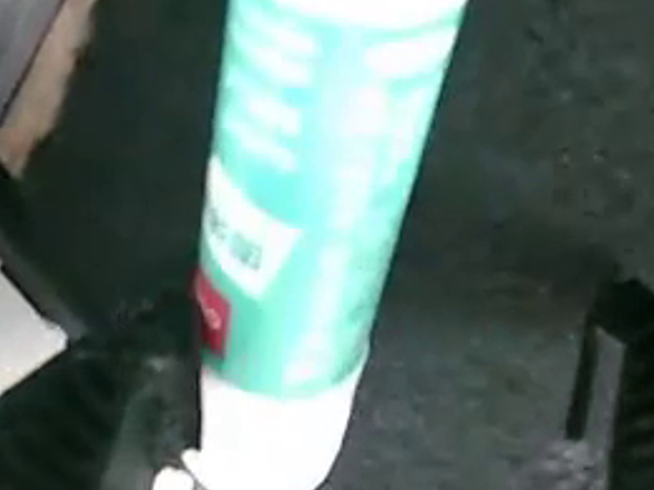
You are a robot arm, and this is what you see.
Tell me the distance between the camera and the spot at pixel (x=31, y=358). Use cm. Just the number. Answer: 15
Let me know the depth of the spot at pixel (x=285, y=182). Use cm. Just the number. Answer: 11
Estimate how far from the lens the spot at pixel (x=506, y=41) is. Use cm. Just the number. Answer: 11
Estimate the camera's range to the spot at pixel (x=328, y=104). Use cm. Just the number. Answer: 10
